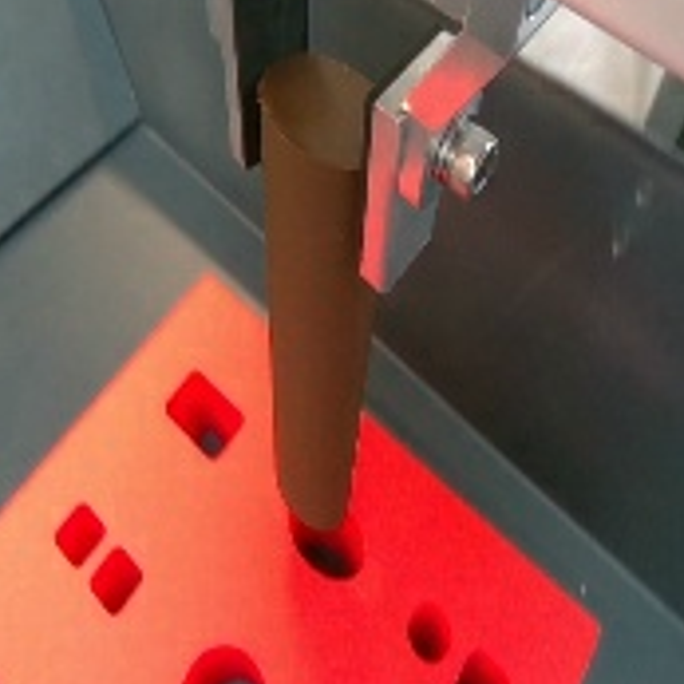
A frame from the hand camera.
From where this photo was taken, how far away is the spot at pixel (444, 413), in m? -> ~0.363 metres.
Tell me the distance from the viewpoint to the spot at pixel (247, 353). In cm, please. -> ~31.6 centimetres.
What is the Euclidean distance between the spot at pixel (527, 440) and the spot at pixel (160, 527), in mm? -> ~194 millimetres.
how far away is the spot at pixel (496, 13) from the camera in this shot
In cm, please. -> ~10.3 centimetres.
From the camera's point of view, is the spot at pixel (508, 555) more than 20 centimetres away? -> Yes.
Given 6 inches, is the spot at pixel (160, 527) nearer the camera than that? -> No.
